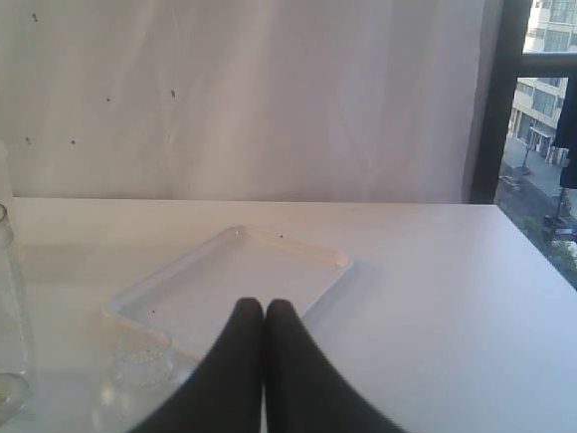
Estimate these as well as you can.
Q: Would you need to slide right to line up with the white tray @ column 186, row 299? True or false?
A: false
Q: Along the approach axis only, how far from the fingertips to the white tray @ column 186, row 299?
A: ~34.8 centimetres
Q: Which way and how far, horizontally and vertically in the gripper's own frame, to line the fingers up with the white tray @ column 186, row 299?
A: 7.1 centimetres left / 18.4 centimetres down
